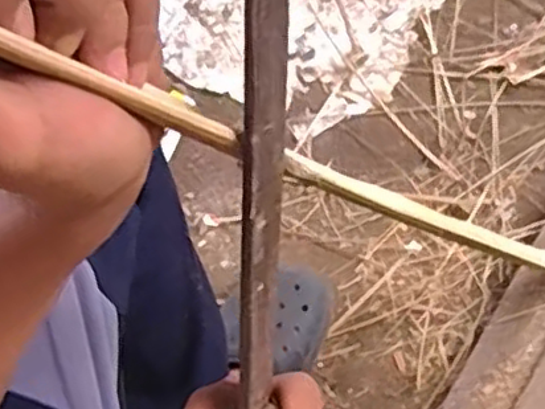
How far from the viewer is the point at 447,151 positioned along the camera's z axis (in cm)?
94.7

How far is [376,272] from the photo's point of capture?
0.91 m

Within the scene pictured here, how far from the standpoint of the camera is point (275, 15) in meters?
0.27

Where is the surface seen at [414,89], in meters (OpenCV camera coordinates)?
(0.173, -0.136, 0.972)

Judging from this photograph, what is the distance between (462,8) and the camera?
1.00 metres

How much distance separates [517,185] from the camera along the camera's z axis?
915mm

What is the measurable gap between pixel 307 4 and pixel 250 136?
79.5 cm

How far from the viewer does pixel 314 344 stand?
2.712 feet

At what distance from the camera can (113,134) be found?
0.23m

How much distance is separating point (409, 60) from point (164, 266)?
20.54 inches

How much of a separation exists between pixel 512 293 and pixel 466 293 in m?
0.07

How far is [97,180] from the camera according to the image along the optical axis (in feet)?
0.75

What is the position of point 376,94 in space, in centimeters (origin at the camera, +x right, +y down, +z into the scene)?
(12.7, -13.0, 97.7)

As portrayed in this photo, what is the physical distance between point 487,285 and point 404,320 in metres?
0.10

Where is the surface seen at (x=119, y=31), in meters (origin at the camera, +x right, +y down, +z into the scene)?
(-0.042, -0.047, 0.231)

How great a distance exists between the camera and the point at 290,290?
2.745ft

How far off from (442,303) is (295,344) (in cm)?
18.3
